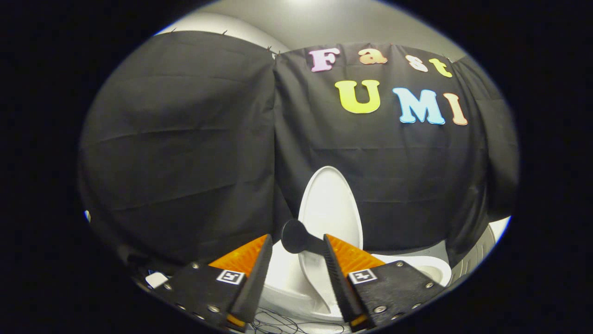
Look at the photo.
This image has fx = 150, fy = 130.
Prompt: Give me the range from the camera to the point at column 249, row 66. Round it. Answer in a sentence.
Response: From the lens, the point at column 249, row 66 is about 88 centimeters away.

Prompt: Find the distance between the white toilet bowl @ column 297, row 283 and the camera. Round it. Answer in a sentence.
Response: Judging by eye, the white toilet bowl @ column 297, row 283 is 38 centimeters from the camera.

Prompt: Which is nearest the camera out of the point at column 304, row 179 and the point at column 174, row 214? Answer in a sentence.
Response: Checking the point at column 304, row 179 against the point at column 174, row 214, the one with less depth is the point at column 174, row 214.

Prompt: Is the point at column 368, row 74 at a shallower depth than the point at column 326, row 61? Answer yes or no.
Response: yes

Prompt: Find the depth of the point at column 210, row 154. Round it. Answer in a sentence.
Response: The distance from the camera to the point at column 210, row 154 comes out to 73 centimeters.

